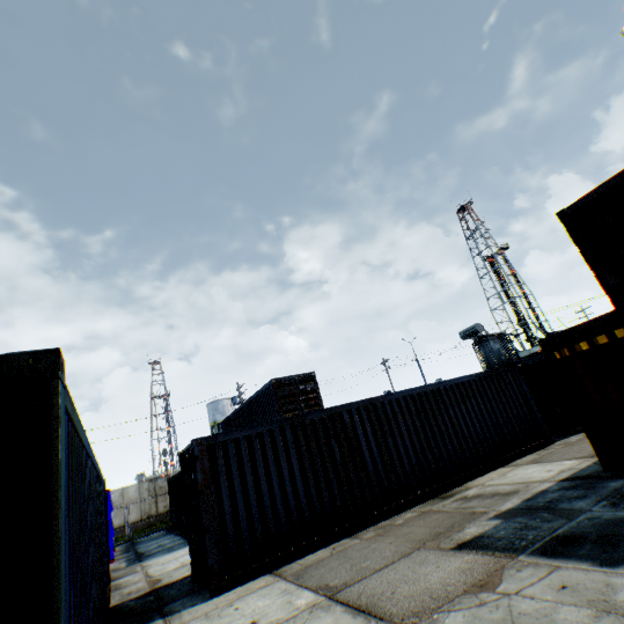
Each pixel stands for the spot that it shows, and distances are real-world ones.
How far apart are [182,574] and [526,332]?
2569 inches

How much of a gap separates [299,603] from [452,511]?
14.1 ft

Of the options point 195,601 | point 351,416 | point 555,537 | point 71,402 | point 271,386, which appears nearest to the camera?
point 71,402

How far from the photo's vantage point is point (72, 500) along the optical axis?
3093 millimetres

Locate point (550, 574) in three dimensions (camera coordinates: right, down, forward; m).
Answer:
(2.85, 3.13, 4.51)

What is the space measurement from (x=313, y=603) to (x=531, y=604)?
3213mm

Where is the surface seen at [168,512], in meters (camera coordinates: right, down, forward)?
(-12.30, 17.30, 33.15)

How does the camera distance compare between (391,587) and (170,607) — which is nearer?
(391,587)

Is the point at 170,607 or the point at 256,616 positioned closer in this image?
the point at 256,616

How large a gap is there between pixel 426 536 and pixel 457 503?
89.7 inches

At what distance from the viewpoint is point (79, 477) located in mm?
3784

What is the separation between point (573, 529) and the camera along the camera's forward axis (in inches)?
220

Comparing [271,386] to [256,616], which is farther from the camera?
[271,386]

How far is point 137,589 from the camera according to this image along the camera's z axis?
1038cm

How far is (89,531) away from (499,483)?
30.9 ft

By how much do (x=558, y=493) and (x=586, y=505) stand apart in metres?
1.18

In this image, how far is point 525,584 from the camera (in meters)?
4.49

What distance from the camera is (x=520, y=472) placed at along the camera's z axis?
10.4m

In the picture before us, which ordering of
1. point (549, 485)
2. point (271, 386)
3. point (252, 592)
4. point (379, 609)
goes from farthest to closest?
1. point (271, 386)
2. point (549, 485)
3. point (252, 592)
4. point (379, 609)

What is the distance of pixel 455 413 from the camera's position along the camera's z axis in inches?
481

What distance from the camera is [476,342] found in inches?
1112

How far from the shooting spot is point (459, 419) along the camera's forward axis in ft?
39.8

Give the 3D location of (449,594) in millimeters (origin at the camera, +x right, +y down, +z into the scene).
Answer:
(1738, 3551, 4804)
